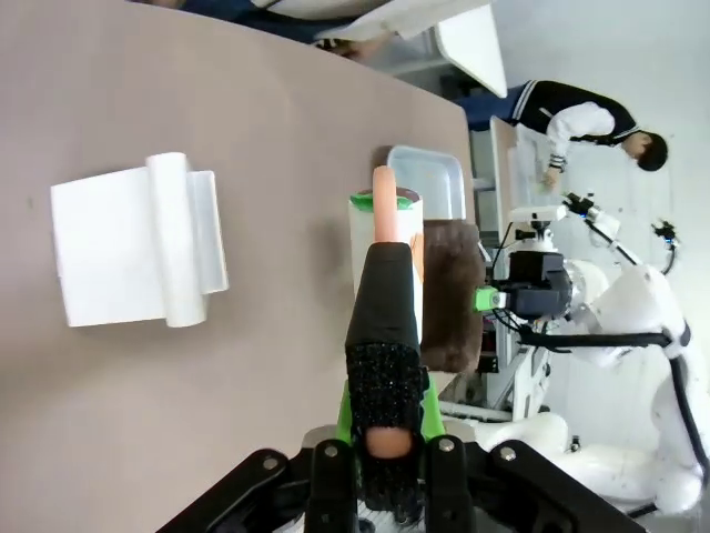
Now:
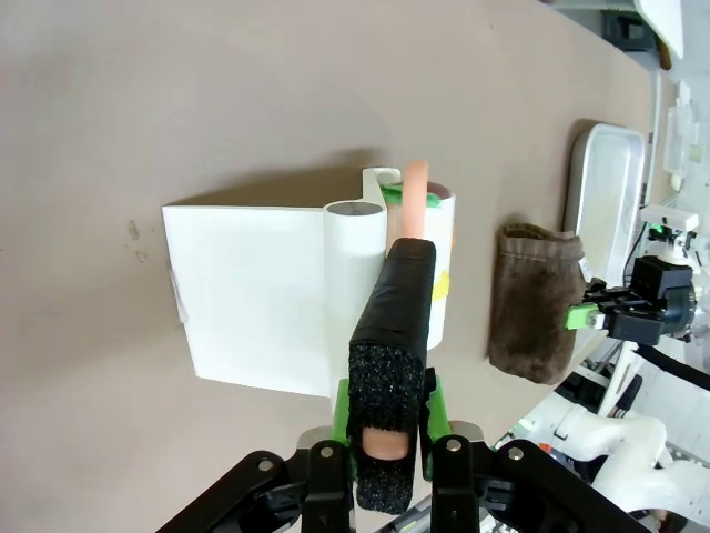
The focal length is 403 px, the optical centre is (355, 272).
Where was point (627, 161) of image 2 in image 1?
[446, 182]
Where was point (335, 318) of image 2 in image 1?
[157, 230]
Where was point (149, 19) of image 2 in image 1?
[49, 68]
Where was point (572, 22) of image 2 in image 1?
[364, 67]
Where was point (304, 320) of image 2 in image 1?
[140, 248]
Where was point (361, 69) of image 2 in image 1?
[181, 105]
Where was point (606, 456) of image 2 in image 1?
hidden
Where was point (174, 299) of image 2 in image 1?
[54, 258]
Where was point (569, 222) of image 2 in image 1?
hidden
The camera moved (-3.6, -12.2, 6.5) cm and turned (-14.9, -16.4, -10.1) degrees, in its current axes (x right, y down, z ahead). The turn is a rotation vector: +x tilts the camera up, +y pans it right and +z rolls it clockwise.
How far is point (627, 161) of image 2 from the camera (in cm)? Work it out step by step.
Same point in image 1: (446, 182)
Lens distortion: too large to triangulate
Depth ~ 56.5 cm
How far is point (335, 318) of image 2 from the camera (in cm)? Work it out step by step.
Same point in image 1: (157, 230)
Lens distortion: too large to triangulate
Depth ~ 17.2 cm
